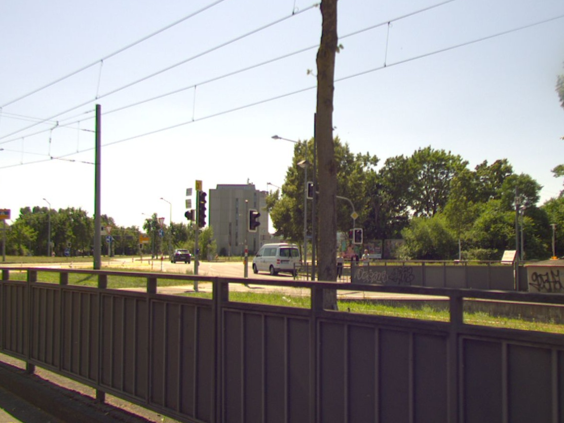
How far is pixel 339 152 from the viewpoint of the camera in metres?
41.8

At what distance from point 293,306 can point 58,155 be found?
16702 millimetres

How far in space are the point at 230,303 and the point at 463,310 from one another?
19.1 feet

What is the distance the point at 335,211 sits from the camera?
39604 mm

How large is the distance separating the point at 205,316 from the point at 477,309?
6.11 m

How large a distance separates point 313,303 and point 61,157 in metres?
16.4

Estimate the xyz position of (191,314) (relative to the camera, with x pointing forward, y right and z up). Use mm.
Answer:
(11143, -1974, -2218)

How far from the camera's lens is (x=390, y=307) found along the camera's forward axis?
41.1 ft

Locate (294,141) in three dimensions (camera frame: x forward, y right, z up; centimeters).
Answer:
(3844, 101, 514)

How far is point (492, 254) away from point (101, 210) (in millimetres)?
49169

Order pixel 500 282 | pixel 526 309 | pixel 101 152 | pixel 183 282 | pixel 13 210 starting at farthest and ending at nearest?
pixel 13 210
pixel 101 152
pixel 183 282
pixel 500 282
pixel 526 309

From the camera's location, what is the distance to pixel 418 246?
64.3 m

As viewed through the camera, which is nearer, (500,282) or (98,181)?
(500,282)

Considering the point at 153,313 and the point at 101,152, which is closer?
the point at 153,313

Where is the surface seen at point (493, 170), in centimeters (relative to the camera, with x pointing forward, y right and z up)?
(7090, 3029, 569)

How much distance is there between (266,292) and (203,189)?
14.9ft

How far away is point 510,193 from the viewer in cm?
6355

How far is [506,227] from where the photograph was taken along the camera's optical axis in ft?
200

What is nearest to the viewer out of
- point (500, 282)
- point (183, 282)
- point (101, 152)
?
point (500, 282)

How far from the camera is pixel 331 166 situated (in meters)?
43.5

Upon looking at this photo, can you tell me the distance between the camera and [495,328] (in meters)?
9.17

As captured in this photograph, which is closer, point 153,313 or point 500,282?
point 153,313

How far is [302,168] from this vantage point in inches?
1652
